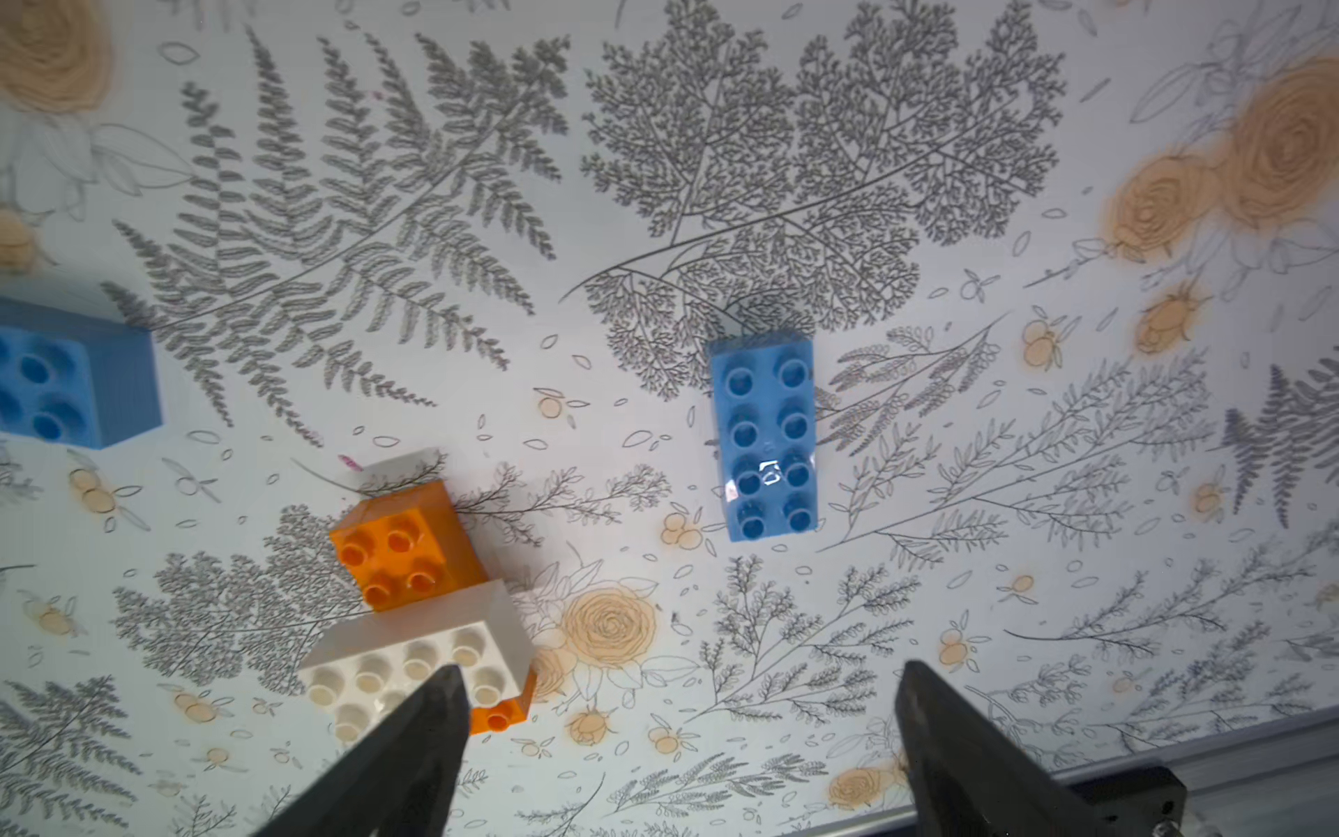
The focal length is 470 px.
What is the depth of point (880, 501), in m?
0.183
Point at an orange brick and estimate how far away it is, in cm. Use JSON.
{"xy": [402, 545], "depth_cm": 15.3}
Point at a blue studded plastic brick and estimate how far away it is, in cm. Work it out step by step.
Location: (760, 367)
Edges: (760, 336), (775, 535)
Apparent size = sqrt((775 - 760)^2 + (535 - 336)^2) = 200 px
Real size: about 6.4 cm
Depth = focal length * real size / apparent size = 470 * 6.4 / 200 = 15.0 cm
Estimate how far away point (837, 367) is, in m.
0.164
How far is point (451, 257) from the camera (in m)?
0.144
